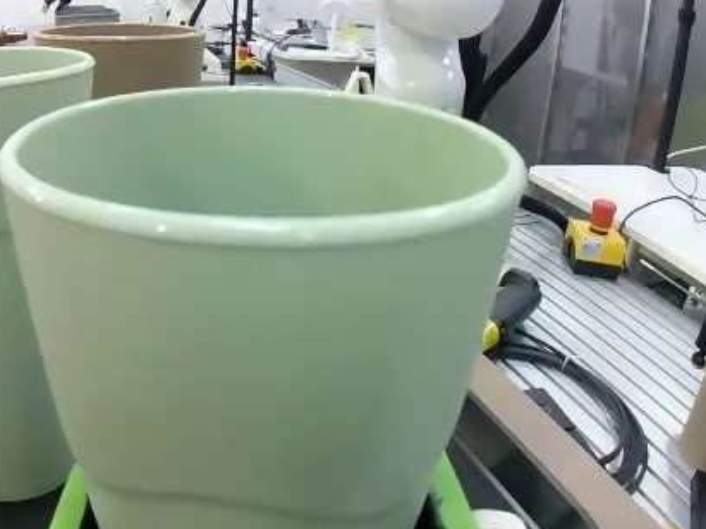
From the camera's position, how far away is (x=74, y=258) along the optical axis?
62 mm

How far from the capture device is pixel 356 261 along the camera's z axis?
0.206ft

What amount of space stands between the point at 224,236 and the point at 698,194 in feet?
4.12

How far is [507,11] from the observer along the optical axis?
3.60 meters

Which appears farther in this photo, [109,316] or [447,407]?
[447,407]

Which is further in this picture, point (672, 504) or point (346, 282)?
point (672, 504)

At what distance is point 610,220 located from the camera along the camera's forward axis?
0.83m

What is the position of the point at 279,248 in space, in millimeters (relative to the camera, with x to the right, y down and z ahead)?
(-7, -2, 60)

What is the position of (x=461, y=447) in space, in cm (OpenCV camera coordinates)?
(5.1, 8.3, 27.5)

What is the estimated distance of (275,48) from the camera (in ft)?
7.54

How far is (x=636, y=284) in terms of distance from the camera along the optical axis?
84.4 centimetres

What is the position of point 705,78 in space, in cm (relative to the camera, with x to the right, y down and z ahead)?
(163.1, -83.4, 245.1)

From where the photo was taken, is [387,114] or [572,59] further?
[572,59]

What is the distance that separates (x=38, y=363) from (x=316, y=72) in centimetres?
225.2

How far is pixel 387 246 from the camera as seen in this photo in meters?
0.06

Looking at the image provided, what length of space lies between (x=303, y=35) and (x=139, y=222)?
2.41 m

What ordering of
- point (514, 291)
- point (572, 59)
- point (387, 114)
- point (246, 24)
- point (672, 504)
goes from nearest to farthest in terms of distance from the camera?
point (387, 114), point (672, 504), point (514, 291), point (246, 24), point (572, 59)

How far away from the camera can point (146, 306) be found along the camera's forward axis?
6.3cm

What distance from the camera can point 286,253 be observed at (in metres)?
0.06

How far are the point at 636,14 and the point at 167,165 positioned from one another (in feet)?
10.66

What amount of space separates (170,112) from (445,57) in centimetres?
63.1

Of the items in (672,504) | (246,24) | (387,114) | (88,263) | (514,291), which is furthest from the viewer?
(246,24)

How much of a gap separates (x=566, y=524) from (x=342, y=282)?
0.689 feet
